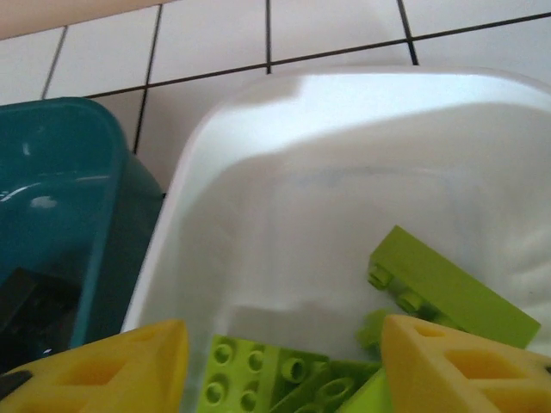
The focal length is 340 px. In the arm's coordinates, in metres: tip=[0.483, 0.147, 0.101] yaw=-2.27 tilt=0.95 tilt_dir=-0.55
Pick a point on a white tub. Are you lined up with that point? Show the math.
White tub: pixel (258, 95)
Spot straight below the gripper: (311, 352)
Gap right in the picture ≈ -0.012 m
Gap up in the picture ≈ 0.106 m
Picture right, in the arm's axes = (cos(yaw), sin(yaw)) = (cos(-2.27), sin(-2.27)) = (-0.644, -0.765)
Picture up, in the arm's axes = (-sin(yaw), cos(yaw)) = (0.765, -0.644)
Move = gap right × picture right + gap up × picture up = -0.012 × (-0.644, -0.765) + 0.106 × (0.765, -0.644) = (0.089, -0.059) m
Target = tip + move = (0.483, 0.147) + (0.089, -0.059) = (0.572, 0.088) m
Length of the move = √(0.089² + (-0.059)²) = 0.107 m
Lined up (within 0.02 m)? 0.107 ≥ 0.02, so no
